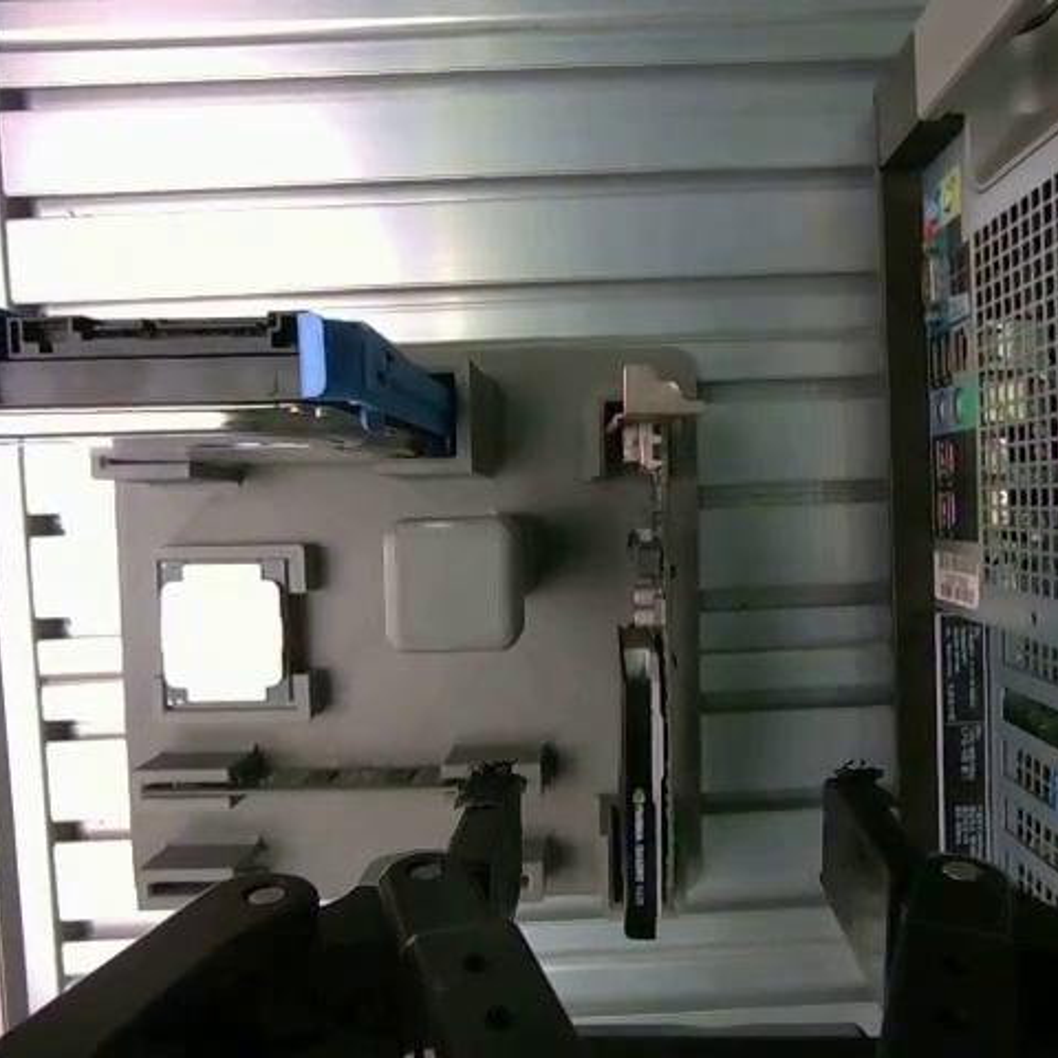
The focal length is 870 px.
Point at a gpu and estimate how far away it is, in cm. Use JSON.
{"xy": [646, 772], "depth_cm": 25.5}
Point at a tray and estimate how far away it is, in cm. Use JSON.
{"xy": [558, 552], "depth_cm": 32.8}
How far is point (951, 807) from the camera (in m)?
0.322
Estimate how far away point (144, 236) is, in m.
0.328
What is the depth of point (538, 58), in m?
0.324
